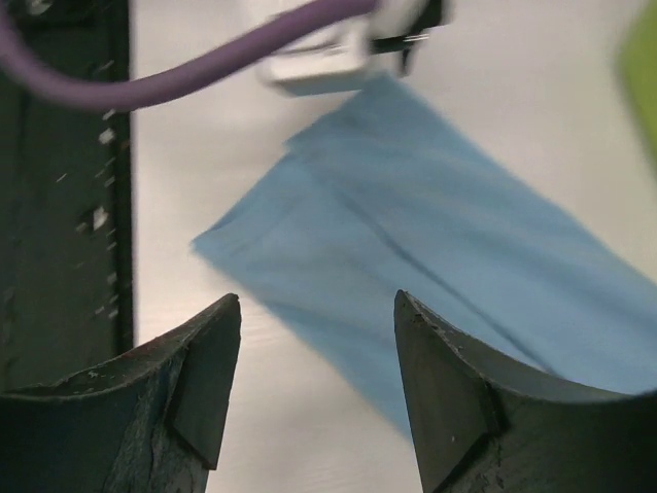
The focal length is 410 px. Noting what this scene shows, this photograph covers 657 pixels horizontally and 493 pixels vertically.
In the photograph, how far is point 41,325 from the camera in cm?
25.0

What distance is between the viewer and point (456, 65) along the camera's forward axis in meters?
0.34

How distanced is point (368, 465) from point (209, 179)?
222 mm

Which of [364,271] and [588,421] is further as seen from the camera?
[364,271]

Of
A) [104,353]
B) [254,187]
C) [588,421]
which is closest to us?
[588,421]

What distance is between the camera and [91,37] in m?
0.31

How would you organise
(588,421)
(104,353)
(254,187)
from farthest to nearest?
(254,187), (104,353), (588,421)

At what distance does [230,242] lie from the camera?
0.915 ft

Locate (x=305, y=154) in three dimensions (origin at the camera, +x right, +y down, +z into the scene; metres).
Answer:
(-0.018, -0.069, 0.306)

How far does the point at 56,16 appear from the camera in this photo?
310 mm

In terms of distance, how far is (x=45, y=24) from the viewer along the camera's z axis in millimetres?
310

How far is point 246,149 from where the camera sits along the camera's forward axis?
0.30 m

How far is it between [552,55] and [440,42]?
0.10m

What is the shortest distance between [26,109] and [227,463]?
11.16 inches

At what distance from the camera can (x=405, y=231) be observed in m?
0.30

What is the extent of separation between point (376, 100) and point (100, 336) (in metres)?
0.26

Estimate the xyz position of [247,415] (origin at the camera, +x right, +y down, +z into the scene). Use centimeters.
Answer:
(-5.1, 10.6, 25.2)

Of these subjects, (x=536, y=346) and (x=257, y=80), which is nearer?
(x=536, y=346)

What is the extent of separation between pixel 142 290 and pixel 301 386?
12.3 cm

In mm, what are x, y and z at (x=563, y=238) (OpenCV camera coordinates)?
(180, -6, 306)

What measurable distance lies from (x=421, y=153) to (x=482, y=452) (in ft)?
0.90

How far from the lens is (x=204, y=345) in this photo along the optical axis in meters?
0.10

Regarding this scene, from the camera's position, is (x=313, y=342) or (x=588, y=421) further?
(x=313, y=342)
